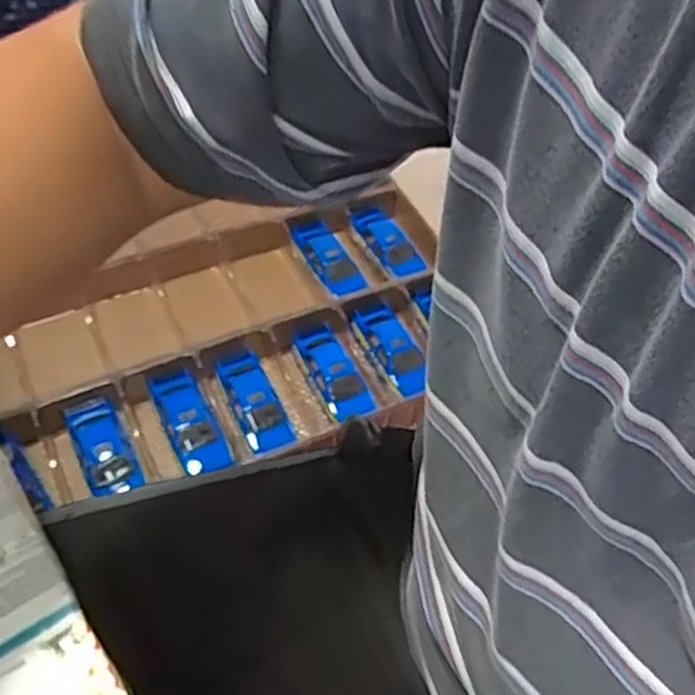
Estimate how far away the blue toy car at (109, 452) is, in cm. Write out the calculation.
Endpoints: (87, 399), (122, 493)
Physical size ~ 9.5 cm
Size in the image = sqrt((122 - 87)**2 + (493 - 399)**2) = 100 px
Focal length ~ 750 px
Distance from the camera = focal length * physical size / size in the image = 750 * 9.5 / 100 = 71.2 cm
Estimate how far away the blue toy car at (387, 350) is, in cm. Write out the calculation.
Endpoints: (363, 307), (421, 395)
Physical size ~ 11.3 cm
Size in the image = sqrt((421 - 363)**2 + (395 - 307)**2) = 105 px
Distance from the camera = focal length * physical size / size in the image = 750 * 11.3 / 105 = 80.7 cm
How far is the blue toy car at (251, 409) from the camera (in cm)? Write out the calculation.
Endpoints: (226, 355), (275, 451)
Physical size ~ 10.8 cm
Size in the image = sqrt((275 - 226)**2 + (451 - 355)**2) = 108 px
Distance from the camera = focal length * physical size / size in the image = 750 * 10.8 / 108 = 75.0 cm
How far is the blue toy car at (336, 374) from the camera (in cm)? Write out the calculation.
Endpoints: (304, 328), (360, 416)
Physical size ~ 10.8 cm
Size in the image = sqrt((360 - 304)**2 + (416 - 328)**2) = 104 px
Distance from the camera = focal length * physical size / size in the image = 750 * 10.8 / 104 = 77.9 cm
